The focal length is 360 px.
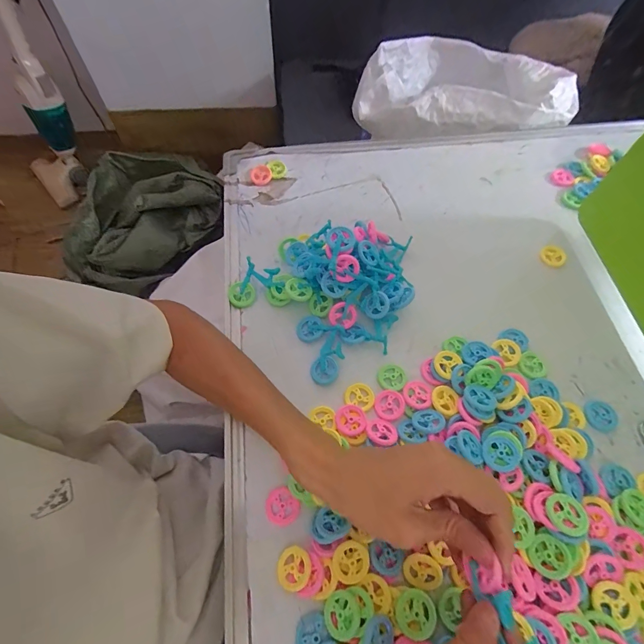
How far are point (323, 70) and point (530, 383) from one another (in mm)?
951

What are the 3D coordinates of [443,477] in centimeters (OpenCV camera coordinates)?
(7.6, 9.7, 22.5)

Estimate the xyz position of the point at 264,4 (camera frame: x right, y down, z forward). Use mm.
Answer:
(-146, -800, 907)

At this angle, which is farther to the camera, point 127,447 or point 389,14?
point 389,14

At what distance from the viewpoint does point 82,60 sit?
0.932m

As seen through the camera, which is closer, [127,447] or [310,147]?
[127,447]

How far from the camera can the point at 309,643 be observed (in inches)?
10.58

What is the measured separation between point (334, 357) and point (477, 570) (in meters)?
0.209

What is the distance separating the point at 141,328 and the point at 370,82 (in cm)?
60.3

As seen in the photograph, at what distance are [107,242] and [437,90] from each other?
0.761 m

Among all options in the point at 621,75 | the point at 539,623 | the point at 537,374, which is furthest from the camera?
the point at 621,75

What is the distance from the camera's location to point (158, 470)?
0.419m

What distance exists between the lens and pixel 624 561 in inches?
11.38

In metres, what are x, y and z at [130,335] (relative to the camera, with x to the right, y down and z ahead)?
(-0.154, 0.011, 0.290)

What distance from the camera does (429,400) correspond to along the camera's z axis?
35.2 centimetres

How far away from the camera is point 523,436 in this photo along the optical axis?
326mm

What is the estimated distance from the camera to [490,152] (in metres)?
0.545

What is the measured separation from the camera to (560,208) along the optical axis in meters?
0.494

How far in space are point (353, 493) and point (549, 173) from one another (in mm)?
537

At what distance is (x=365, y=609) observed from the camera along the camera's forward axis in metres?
0.271

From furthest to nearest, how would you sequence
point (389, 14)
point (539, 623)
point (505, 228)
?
1. point (389, 14)
2. point (505, 228)
3. point (539, 623)

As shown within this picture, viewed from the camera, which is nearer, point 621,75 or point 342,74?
point 621,75

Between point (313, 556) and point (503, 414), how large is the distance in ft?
0.692
